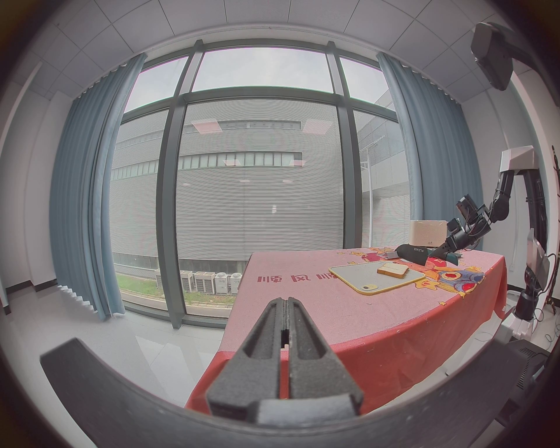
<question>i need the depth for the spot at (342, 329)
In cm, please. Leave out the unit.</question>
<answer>20</answer>
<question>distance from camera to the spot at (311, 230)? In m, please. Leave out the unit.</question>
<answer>1.21</answer>
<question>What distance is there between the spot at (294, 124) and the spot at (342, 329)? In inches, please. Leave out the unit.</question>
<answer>55</answer>
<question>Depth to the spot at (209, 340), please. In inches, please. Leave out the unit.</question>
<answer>37</answer>
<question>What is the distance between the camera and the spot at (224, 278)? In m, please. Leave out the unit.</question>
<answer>1.18</answer>
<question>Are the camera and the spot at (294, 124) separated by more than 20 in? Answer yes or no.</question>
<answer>Yes.</answer>
